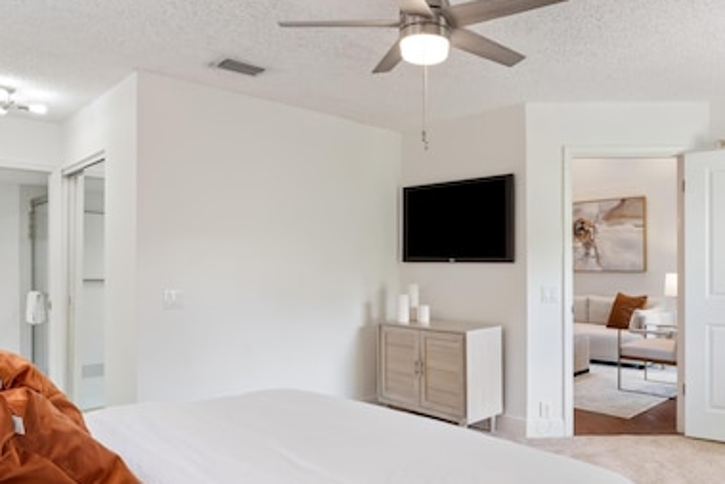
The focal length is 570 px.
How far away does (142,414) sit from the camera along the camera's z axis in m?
2.10

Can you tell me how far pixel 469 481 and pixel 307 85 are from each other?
2.99m

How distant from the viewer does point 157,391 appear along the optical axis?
3573 mm

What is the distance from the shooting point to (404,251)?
496 cm

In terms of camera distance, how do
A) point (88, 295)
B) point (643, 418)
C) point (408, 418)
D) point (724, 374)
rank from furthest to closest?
point (88, 295), point (643, 418), point (724, 374), point (408, 418)

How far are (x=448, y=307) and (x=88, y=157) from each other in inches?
114

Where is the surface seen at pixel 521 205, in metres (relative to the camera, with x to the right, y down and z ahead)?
(1.18, -0.27, 4.13)

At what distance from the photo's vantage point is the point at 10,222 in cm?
603

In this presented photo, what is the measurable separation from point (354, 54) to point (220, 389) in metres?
2.28

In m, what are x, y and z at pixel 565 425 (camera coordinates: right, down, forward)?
(1.47, 1.32, 3.94)

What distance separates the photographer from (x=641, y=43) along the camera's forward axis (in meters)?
2.93

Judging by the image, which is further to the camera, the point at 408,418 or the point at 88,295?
the point at 88,295

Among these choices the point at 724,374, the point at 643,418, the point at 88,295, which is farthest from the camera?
the point at 88,295

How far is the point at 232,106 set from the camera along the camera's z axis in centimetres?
401

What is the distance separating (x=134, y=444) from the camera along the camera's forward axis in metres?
1.75

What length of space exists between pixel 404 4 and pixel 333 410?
1476 mm

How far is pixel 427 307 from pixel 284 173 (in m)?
1.51

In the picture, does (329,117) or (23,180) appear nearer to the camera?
(329,117)

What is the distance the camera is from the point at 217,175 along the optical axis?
12.9 feet

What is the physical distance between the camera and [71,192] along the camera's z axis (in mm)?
4887

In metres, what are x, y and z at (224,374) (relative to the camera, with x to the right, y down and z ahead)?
(-0.90, 0.88, 3.88)

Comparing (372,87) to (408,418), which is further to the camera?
(372,87)

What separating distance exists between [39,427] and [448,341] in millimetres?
3257
